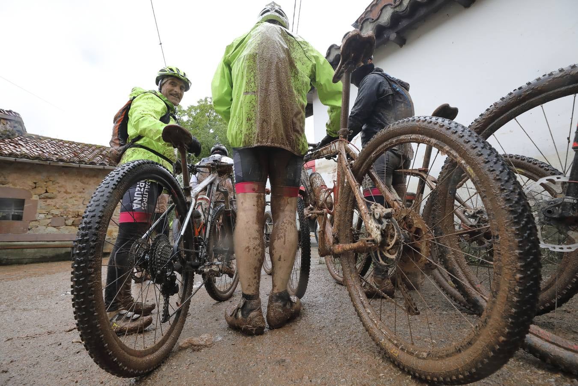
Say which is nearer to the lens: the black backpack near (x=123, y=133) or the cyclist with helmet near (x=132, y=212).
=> the cyclist with helmet
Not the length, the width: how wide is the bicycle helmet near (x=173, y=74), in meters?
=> 0.179 meters
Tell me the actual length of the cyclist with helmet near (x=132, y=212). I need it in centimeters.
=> 154.2 centimeters
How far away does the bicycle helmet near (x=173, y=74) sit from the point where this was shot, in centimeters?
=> 222.8 centimeters
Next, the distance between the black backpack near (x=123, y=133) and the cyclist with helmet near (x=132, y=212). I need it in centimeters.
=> 64.2 centimeters
